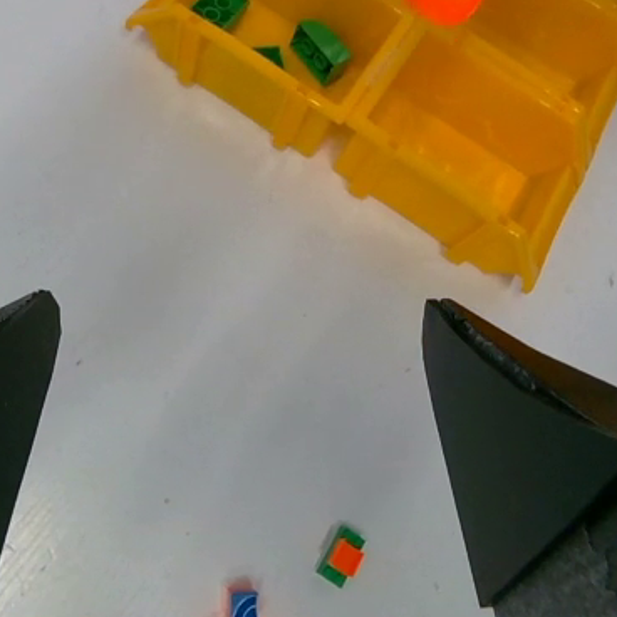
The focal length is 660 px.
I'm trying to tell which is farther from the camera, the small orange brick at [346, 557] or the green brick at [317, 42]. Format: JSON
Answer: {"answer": "green brick"}
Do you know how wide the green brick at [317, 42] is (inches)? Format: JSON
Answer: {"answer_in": 1.4}
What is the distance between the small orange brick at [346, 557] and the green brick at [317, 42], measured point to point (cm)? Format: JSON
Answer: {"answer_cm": 36.3}
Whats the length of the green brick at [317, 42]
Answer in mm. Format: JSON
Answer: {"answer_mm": 49}
